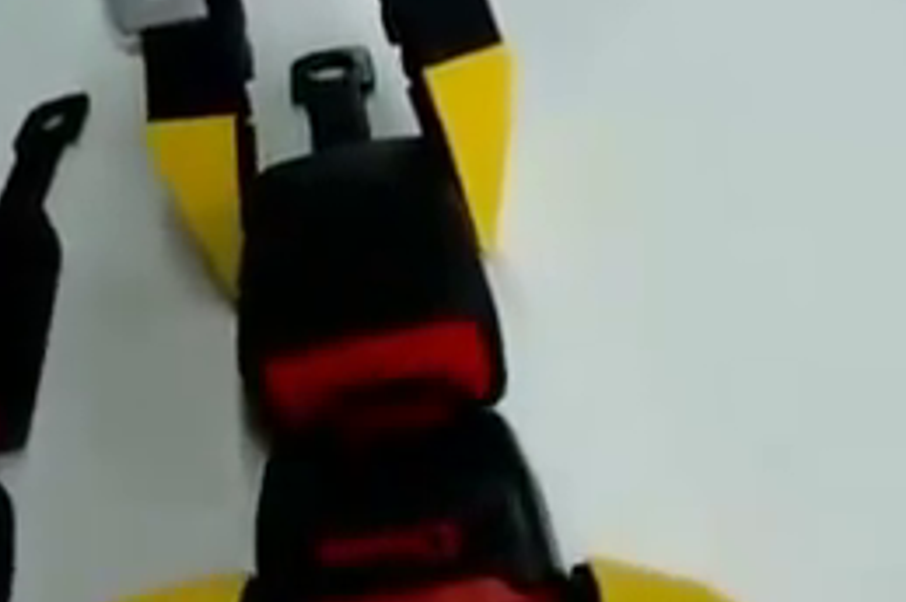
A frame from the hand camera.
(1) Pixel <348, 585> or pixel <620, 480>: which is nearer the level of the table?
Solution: pixel <620, 480>
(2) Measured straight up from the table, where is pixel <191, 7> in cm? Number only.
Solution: 6.8
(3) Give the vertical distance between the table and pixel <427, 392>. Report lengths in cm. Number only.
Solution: 2.2
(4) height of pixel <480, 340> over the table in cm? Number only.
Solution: 2.7
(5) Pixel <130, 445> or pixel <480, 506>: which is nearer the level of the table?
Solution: pixel <130, 445>
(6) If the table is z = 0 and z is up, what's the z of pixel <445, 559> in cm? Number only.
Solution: 2.9
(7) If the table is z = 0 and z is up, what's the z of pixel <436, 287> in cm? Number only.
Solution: 3.1
